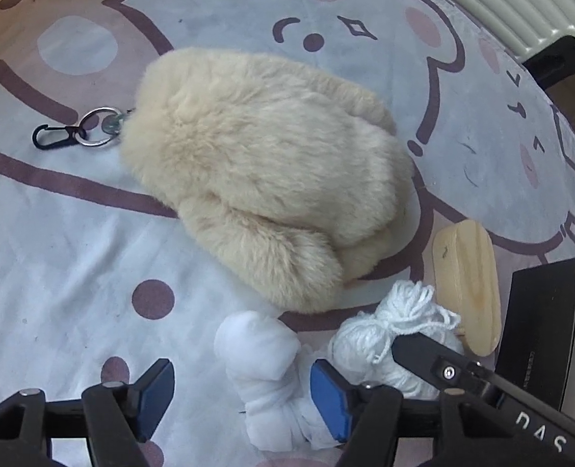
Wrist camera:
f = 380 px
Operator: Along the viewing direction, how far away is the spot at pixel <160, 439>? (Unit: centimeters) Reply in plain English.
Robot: About 16.2 cm from the camera.
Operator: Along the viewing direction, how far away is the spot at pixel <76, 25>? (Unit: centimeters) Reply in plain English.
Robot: About 20.5 cm from the camera.
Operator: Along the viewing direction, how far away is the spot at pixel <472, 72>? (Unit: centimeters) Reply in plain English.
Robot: About 34.2 cm from the camera.
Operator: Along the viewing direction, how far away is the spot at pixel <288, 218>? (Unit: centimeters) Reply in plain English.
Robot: About 15.9 cm from the camera.
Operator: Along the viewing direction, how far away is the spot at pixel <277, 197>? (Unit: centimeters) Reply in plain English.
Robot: About 15.2 cm from the camera.
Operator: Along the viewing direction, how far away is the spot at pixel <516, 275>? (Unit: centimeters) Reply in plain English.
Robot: About 28.0 cm from the camera.
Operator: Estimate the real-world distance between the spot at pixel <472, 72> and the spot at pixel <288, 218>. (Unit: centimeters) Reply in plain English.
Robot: I get 31.6 cm.
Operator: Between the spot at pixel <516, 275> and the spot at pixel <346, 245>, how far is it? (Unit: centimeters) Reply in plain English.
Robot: Estimated: 19.5 cm.
